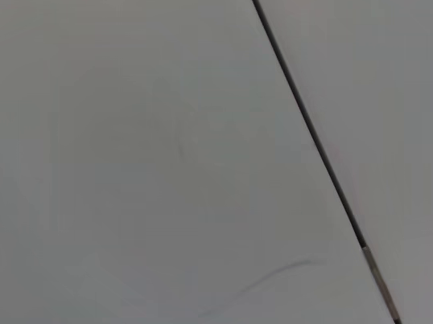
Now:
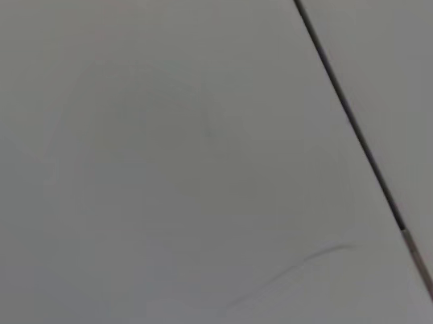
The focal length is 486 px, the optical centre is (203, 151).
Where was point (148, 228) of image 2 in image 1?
[121, 243]
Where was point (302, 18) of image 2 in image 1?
[270, 46]
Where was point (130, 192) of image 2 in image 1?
[105, 208]
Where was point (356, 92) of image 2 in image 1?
[320, 116]
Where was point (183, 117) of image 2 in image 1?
[156, 137]
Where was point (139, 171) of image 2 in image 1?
[114, 189]
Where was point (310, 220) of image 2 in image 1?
[276, 237]
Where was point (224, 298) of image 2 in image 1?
[193, 311]
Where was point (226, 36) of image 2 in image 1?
[199, 61]
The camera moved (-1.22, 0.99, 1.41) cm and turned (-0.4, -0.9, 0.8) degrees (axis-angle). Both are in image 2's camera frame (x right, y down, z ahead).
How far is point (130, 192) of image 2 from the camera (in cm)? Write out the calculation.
Same point in image 1: (105, 208)
Lens distortion: small
Corrected for the turn = (105, 208) rotated by (0.4, 0.9, -0.8) degrees = (114, 206)
Parallax in x = 114 − 130 = -16 px
Pixels from centre = 114 − 203 = -89 px
Depth = (focal length × move right − pixels from centre × move ahead) ÷ parallax = (486 × (-1.22) − (-89) × 1.41) ÷ (-16) = (-592.92 − (-125.49)) ÷ (-16) = -467.43 ÷ (-16) = 29.2 cm
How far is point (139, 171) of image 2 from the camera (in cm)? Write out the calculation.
Same point in image 1: (114, 189)
Lens distortion: small
Corrected for the turn = (114, 189) rotated by (0.4, 0.9, -0.8) degrees = (122, 187)
Parallax in x = 122 − 139 = -17 px
Pixels from centre = 122 − 203 = -81 px
Depth = (focal length × move right − pixels from centre × move ahead) ÷ parallax = (486 × (-1.22) − (-81) × 1.41) ÷ (-17) = (-592.92 − (-114.21)) ÷ (-17) = -478.71 ÷ (-17) = 28.2 cm
